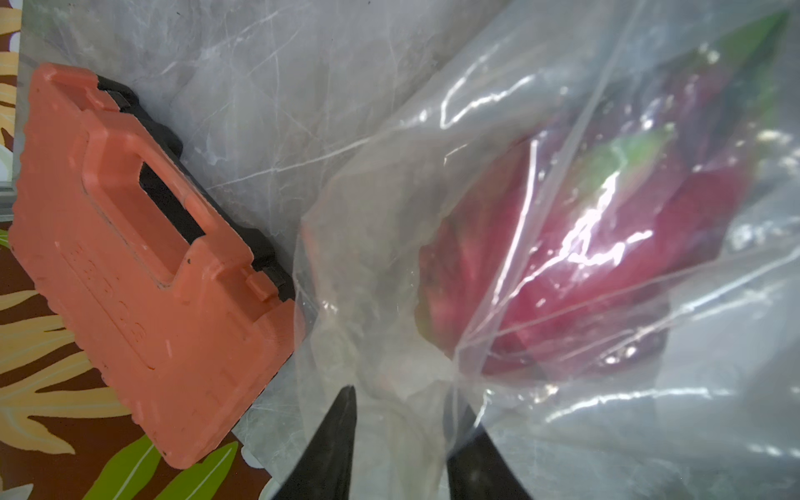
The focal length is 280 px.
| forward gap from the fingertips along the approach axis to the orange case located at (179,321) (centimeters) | 9 |
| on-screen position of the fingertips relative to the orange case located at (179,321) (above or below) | below |
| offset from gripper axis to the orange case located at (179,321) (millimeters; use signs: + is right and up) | (-153, -44) |
